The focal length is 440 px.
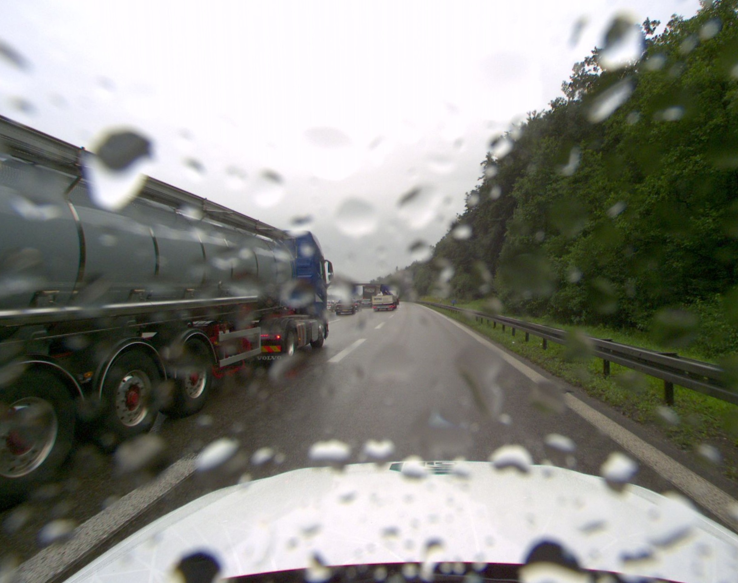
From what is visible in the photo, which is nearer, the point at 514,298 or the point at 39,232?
the point at 39,232

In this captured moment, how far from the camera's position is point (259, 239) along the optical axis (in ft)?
35.0

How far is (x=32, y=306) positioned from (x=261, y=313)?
6.73 m

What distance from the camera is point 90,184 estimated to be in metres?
5.32

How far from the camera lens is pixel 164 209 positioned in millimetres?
6892

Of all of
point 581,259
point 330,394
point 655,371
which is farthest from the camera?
point 581,259

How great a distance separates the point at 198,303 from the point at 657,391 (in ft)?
21.9

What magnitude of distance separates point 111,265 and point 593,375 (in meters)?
7.29

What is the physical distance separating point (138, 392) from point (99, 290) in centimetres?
117

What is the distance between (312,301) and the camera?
13692 millimetres

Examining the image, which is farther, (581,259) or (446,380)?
(581,259)

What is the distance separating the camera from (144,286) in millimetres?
5815

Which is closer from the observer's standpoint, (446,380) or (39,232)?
(39,232)

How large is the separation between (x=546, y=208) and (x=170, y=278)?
3057 cm

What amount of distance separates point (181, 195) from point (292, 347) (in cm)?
453

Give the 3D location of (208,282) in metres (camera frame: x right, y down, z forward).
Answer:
(-2.50, -0.14, 7.40)

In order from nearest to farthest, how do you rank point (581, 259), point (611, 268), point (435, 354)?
point (435, 354) < point (611, 268) < point (581, 259)

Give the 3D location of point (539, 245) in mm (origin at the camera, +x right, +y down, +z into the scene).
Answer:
(12740, -3381, 31229)

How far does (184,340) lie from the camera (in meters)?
6.08

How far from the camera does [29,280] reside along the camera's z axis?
426 cm

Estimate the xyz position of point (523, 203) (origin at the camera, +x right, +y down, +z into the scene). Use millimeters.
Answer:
(11537, -6399, 31524)

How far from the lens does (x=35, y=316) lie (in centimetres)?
459

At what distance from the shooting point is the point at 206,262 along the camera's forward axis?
730 centimetres
